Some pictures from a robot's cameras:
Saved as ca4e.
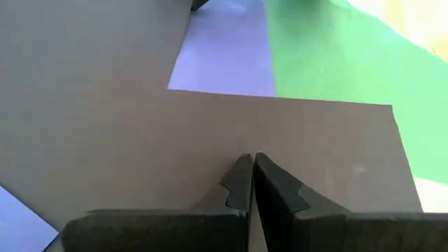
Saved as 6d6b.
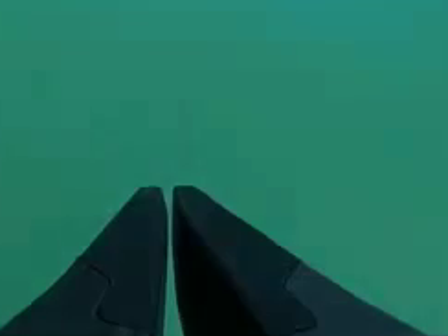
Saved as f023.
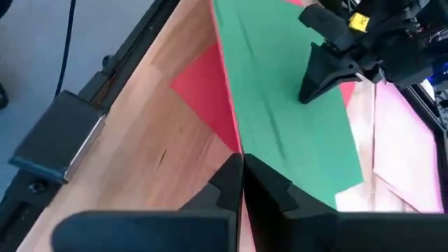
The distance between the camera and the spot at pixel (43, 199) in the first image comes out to 0.102 metres.
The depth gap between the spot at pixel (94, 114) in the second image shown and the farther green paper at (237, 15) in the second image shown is 0.025 metres.
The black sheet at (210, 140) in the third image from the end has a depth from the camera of 0.125 metres.
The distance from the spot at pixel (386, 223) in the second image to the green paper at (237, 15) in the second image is 0.070 metres.
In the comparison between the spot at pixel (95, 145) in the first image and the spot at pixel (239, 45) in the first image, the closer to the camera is the spot at pixel (95, 145) in the first image.
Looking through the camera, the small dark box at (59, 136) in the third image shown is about 0.121 metres away.
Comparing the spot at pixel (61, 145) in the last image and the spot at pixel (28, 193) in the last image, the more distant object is the spot at pixel (28, 193) in the last image.
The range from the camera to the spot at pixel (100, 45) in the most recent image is 0.689 metres.
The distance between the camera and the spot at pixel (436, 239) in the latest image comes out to 0.035 metres.
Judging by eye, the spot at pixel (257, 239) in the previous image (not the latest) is 0.084 metres from the camera.
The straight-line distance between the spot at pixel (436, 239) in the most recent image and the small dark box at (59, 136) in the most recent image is 0.149 metres.
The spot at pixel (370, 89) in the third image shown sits 0.469 metres from the camera.
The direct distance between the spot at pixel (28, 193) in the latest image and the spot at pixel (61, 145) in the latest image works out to 0.060 metres.
